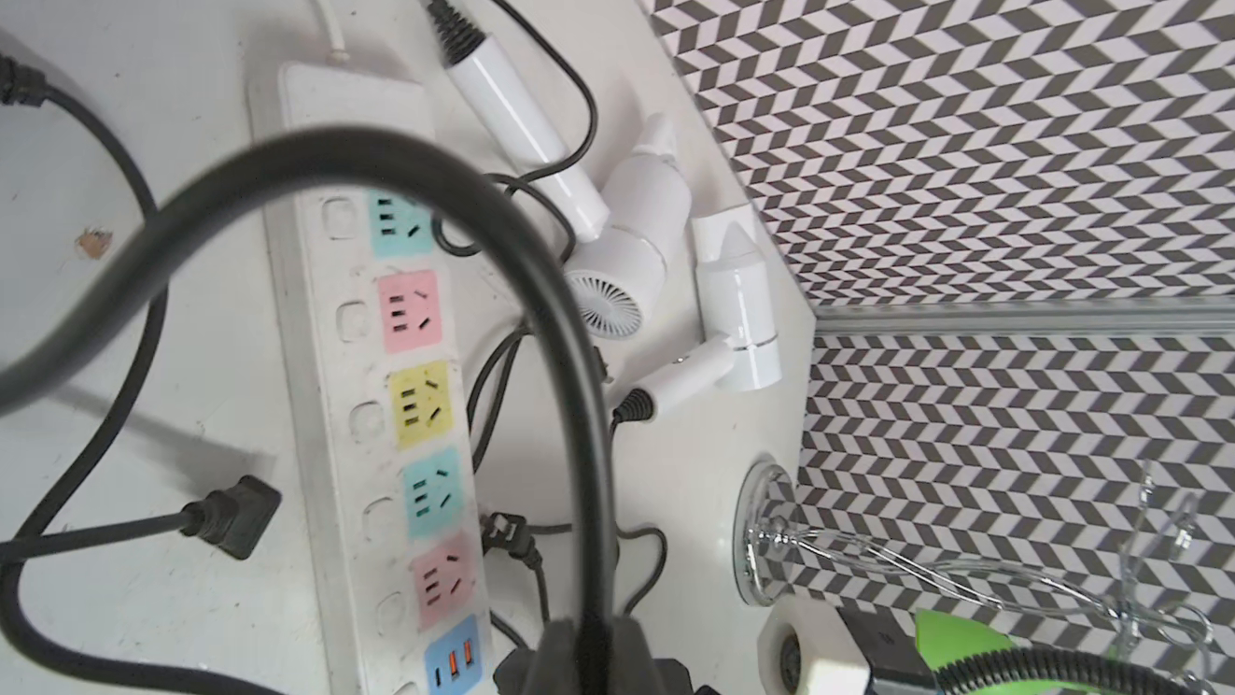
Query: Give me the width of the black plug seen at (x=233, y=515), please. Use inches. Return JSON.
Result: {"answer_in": 1.0}
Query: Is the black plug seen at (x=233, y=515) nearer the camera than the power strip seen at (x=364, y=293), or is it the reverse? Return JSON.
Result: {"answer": "black plug"}
